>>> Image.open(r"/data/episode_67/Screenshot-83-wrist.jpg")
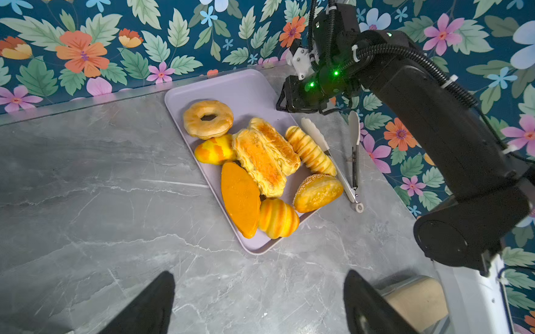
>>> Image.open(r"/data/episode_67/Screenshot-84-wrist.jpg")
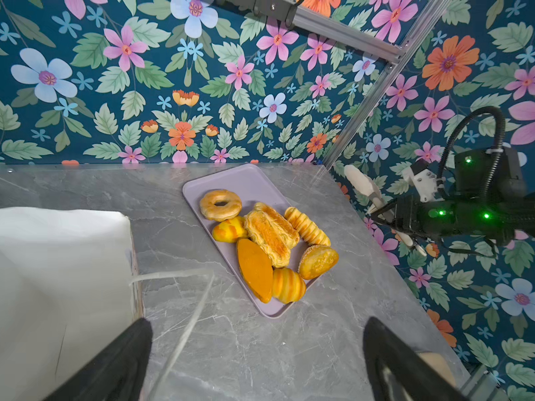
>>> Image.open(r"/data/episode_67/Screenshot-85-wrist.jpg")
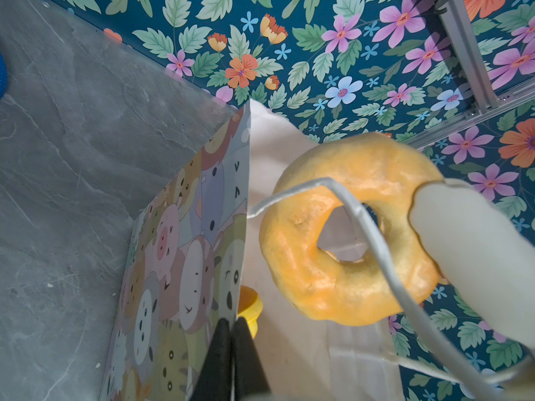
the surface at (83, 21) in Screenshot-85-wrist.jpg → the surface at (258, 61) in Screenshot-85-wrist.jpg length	335 mm.
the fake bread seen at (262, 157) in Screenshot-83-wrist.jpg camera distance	395 mm.
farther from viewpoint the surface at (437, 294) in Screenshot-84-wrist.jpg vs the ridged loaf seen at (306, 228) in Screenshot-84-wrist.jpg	The surface at (437, 294) in Screenshot-84-wrist.jpg.
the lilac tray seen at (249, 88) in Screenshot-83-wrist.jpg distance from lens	543 mm.
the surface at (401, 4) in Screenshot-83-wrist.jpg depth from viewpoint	472 mm.
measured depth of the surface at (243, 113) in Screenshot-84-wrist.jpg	631 mm.
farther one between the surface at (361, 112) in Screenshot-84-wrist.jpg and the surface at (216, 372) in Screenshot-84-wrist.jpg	The surface at (361, 112) in Screenshot-84-wrist.jpg.
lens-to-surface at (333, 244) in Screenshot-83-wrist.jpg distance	444 mm.
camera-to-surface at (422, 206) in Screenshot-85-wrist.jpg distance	130 mm.
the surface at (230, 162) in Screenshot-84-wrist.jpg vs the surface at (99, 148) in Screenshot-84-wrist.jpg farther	The surface at (230, 162) in Screenshot-84-wrist.jpg.
